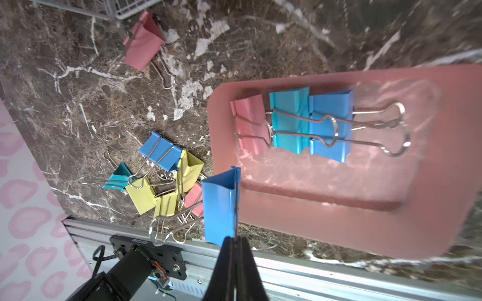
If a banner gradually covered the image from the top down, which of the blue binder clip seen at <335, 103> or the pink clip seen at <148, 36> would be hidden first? the pink clip
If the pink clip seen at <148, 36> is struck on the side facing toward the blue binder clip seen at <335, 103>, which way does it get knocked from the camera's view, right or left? left
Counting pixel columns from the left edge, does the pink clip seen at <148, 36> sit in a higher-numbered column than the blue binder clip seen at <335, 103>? no
